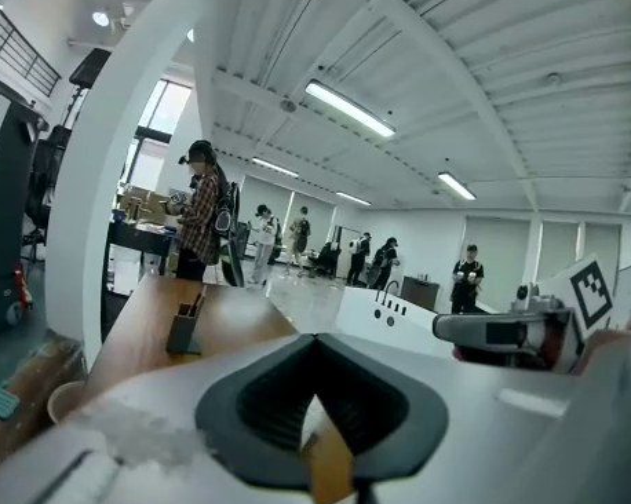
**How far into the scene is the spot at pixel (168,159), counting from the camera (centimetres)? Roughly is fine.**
Close to 449 centimetres.

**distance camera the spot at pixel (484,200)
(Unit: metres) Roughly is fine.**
The spot at pixel (484,200) sits about 3.61 metres away.

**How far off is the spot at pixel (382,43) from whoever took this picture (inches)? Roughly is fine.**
It's roughly 49 inches from the lens.

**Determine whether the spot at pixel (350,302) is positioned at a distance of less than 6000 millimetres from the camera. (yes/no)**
yes

